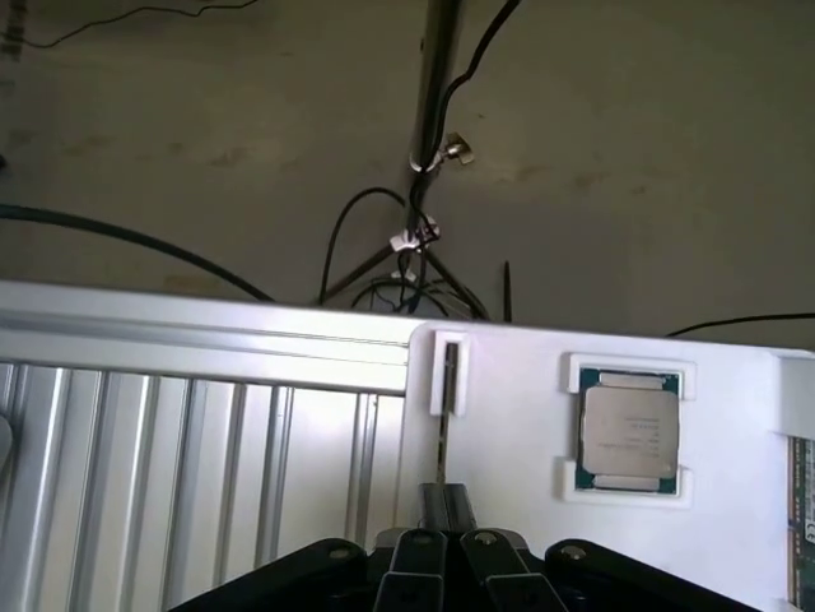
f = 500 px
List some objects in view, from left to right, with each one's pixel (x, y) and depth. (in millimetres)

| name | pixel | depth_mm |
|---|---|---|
| black tripod stand | [429, 152] | 391 |
| white plastic tray | [511, 444] | 228 |
| CPU processor | [629, 427] | 217 |

